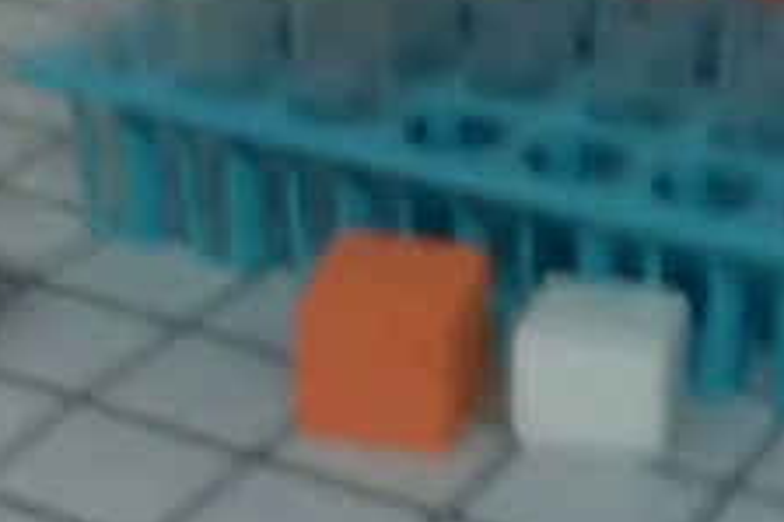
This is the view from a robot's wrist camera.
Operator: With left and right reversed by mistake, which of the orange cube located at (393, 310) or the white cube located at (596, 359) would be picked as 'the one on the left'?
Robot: The white cube
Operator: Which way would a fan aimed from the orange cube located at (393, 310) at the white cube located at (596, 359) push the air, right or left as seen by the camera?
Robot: Right
